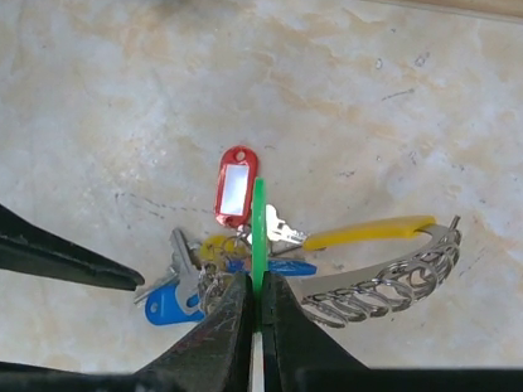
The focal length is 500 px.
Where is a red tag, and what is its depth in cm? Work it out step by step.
Position in the image: (238, 163)
Edges: (230, 227), (242, 146)
Apparent span = √((242 − 230)² + (227 − 146)²) = 82 px
True span ≈ 4.9 cm
Distance = focal length × true span / apparent span = 500 × 4.9 / 82 = 29.9 cm
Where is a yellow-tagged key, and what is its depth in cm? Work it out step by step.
Position in the image: (392, 228)
Edges: (307, 240), (433, 223)
Apparent span = √((433 − 307)² + (240 − 223)²) = 127 px
True span ≈ 7.1 cm
Distance = focal length × true span / apparent span = 500 × 7.1 / 127 = 28.0 cm
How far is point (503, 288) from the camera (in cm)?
26.9
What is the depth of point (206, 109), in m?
0.301
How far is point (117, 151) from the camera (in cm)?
30.5
